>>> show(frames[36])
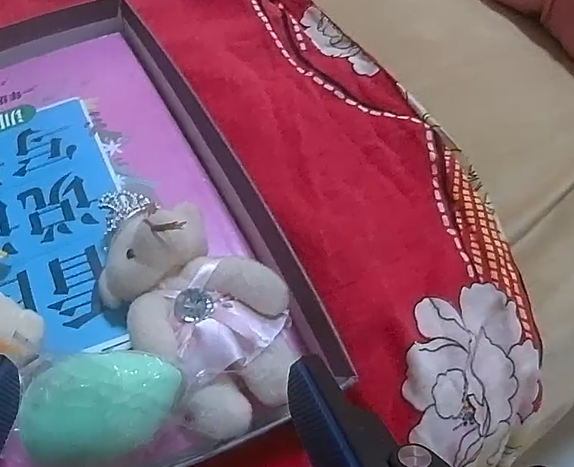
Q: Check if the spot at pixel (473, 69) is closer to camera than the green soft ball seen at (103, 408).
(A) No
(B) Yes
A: (A)
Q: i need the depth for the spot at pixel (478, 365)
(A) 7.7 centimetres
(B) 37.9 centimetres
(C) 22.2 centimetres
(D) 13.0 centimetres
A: (C)
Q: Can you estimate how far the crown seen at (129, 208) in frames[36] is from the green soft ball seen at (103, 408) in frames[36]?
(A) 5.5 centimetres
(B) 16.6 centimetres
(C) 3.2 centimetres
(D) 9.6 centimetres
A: (D)
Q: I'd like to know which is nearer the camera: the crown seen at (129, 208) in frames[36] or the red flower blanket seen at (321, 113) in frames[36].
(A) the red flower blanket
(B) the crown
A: (B)
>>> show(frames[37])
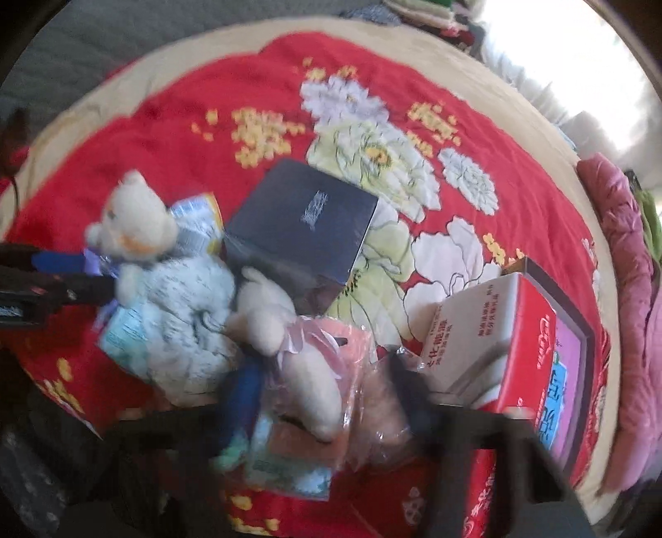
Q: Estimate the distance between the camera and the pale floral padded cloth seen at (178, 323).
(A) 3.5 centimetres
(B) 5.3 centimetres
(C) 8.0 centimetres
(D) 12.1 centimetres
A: (D)
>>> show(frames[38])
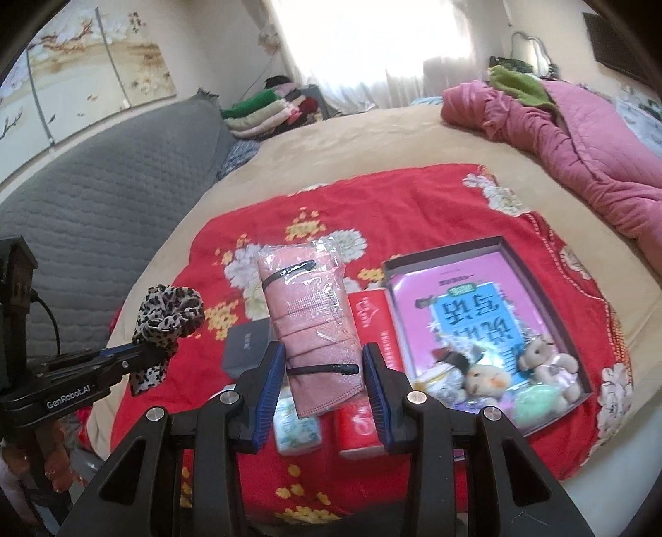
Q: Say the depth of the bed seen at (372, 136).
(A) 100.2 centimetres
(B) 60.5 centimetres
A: (A)
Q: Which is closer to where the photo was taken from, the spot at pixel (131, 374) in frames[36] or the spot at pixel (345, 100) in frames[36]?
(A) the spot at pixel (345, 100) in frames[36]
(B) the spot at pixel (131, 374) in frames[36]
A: (B)
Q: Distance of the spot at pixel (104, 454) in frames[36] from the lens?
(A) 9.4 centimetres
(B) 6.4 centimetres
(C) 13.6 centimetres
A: (C)
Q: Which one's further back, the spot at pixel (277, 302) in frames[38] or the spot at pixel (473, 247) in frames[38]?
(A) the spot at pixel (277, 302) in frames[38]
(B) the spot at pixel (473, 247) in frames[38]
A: (B)
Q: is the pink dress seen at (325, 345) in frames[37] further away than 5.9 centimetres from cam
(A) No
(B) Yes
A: (B)
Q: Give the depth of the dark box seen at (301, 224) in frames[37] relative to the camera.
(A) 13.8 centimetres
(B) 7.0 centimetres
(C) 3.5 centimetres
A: (A)
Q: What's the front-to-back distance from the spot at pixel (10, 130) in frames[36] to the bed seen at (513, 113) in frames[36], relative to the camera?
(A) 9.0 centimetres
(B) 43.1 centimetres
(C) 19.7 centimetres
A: (A)
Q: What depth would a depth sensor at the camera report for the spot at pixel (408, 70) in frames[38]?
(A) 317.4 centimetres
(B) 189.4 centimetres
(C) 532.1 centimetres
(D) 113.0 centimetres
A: (B)
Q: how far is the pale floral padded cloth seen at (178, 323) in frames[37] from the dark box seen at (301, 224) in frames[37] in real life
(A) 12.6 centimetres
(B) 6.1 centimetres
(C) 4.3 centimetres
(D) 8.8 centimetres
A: (D)
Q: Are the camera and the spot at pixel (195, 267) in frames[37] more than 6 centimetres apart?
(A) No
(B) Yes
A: (B)
